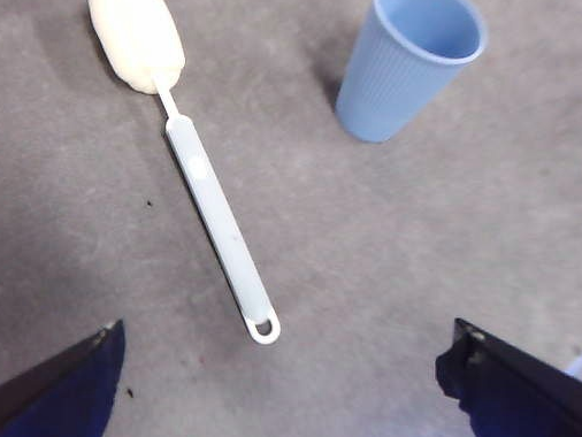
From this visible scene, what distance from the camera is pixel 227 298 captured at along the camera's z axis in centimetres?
33.4

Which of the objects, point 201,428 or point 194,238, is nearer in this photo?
point 201,428

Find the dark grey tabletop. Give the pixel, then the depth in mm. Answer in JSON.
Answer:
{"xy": [393, 255], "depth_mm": 385}

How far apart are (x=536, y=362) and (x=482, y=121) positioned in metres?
0.43

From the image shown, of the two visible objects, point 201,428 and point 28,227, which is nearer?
point 201,428

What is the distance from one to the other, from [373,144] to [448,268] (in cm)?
11.8

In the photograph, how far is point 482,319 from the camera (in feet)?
1.25

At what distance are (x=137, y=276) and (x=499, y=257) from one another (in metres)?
0.27

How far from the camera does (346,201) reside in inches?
15.61

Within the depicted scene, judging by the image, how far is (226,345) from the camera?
319 mm

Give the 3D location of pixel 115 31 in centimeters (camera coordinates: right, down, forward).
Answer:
(-11.8, -12.5, 35.5)

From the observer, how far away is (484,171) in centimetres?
45.3

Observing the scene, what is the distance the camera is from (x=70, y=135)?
358mm

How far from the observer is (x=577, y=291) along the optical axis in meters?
0.42

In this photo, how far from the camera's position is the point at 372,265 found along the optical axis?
37.6 centimetres

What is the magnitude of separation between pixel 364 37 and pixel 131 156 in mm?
180

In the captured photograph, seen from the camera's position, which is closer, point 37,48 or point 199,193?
point 199,193

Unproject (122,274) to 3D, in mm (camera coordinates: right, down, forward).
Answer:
(-104, 35, 322)
